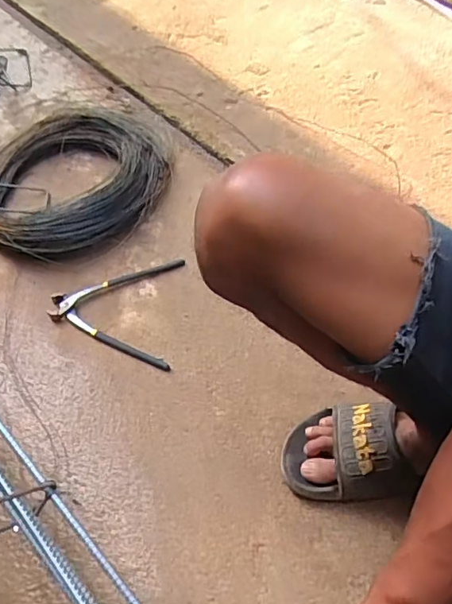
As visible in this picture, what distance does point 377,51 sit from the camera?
43.77 inches

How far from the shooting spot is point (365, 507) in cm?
60.0

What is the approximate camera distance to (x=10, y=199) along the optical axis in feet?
3.089

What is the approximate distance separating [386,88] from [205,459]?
81.3cm

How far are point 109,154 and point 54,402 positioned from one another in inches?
19.36

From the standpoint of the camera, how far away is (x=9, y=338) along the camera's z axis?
0.771 m

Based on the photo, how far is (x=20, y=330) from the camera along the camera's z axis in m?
0.776

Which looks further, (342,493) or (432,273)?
(342,493)

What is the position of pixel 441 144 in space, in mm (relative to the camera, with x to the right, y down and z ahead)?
(379, -277, 940)

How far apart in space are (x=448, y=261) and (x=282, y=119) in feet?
2.297

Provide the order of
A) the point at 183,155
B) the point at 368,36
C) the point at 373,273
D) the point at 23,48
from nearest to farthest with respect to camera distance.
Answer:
the point at 373,273
the point at 183,155
the point at 368,36
the point at 23,48

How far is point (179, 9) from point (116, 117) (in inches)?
17.53

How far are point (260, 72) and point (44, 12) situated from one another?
2.172ft

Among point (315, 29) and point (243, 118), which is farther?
point (315, 29)

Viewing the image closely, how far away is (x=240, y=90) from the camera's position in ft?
3.566

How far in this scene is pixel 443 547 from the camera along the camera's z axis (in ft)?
1.253

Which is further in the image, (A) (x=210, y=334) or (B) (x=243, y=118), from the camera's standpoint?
(B) (x=243, y=118)

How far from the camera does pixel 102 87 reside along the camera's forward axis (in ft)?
3.726

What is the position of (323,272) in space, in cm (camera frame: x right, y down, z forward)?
(6.7, -2.0, 36.4)

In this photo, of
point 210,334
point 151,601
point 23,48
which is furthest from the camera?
point 23,48

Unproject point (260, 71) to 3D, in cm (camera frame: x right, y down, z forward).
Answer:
(7.1, -48.4, 111.7)

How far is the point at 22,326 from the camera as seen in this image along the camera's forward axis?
0.781 meters

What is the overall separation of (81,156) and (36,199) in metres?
0.123
